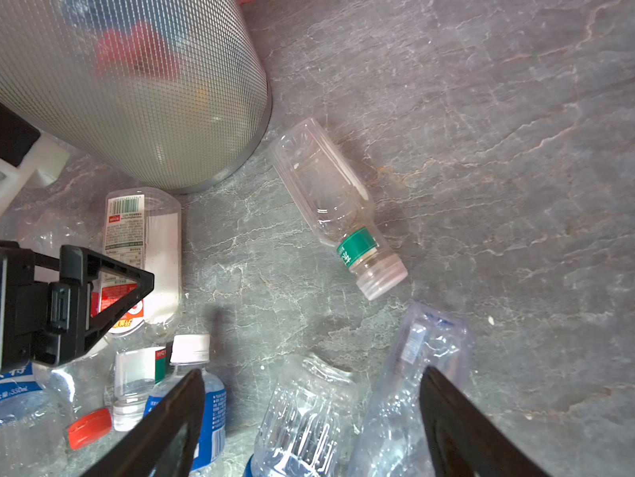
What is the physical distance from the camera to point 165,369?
0.272 m

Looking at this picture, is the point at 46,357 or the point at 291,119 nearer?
the point at 46,357

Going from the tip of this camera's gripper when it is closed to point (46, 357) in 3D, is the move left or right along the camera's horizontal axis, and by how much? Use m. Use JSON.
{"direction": "left", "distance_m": 0.162}

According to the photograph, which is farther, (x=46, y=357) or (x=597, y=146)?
(x=597, y=146)

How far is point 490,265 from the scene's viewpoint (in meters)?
0.238

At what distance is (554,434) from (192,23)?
0.391 meters

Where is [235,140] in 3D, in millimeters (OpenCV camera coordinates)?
(-92, -103, 296)

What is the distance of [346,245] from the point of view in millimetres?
224

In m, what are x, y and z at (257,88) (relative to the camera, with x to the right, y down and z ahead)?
(-0.069, -0.160, 0.300)

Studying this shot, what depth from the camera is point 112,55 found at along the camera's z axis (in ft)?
0.573

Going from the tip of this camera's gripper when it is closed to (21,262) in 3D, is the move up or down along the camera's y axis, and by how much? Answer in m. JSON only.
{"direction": "up", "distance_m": 0.035}

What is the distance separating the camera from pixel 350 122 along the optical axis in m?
0.308

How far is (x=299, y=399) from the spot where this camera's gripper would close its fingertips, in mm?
109

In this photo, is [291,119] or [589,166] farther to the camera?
[291,119]

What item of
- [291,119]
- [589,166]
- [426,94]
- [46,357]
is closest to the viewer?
[46,357]

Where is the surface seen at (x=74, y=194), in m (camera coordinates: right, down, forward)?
(-0.353, -0.060, 0.374)

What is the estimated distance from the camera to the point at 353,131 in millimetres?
304

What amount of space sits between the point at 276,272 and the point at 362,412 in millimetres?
140

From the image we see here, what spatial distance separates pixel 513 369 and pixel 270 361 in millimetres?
202

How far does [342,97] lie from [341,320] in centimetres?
23.9

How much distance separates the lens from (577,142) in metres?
0.250

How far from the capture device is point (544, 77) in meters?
0.273

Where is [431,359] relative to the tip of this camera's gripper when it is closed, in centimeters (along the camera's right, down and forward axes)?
(9.1, 3.8, 11.5)

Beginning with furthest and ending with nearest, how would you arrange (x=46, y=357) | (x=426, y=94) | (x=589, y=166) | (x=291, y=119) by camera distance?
(x=291, y=119), (x=426, y=94), (x=589, y=166), (x=46, y=357)

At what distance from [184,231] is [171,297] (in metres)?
0.074

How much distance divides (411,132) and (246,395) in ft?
0.975

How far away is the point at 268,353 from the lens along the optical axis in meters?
0.257
